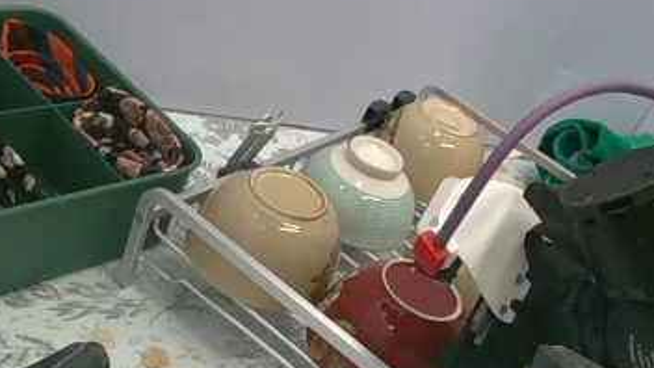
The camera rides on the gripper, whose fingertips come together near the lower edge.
> Please say whether the beige bowl seen at (272, 210) lies to the right of the robot's hand.
nope
> How far would the fingers have to move in a straight line to touch the red bowl seen at (400, 313)? I need it in metres. Number only.
0.311
> What's the camera's distance to the beige bowl seen at (272, 210)? I need it in metres. Number only.
0.501
